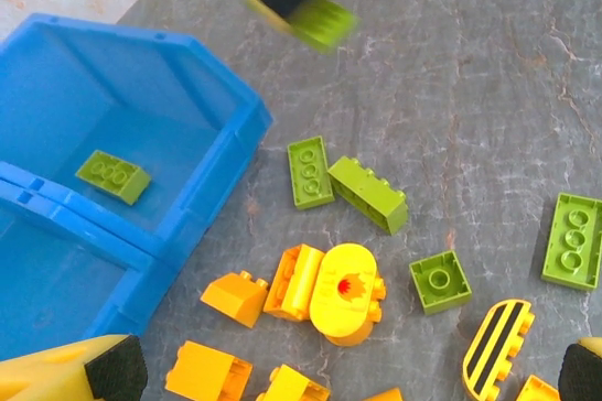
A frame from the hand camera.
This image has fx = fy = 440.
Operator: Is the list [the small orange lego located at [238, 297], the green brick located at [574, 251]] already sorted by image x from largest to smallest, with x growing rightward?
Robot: no
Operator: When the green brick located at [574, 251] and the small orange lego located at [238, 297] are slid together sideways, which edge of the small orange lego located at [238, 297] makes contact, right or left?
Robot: right
